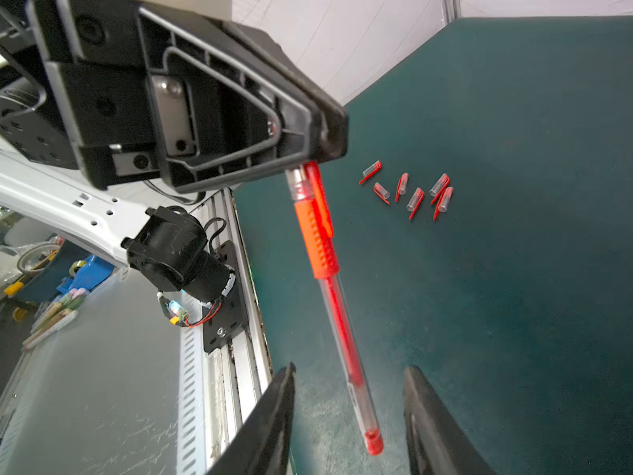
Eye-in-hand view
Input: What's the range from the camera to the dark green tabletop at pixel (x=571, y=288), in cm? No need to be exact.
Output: 22 cm
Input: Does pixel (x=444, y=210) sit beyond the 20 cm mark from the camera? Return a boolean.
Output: True
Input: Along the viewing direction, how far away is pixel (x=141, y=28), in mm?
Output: 111 mm
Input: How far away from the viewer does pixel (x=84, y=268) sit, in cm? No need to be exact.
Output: 69 cm
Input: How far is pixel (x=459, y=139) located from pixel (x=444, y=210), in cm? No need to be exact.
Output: 14 cm
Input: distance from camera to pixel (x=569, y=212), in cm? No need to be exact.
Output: 26 cm
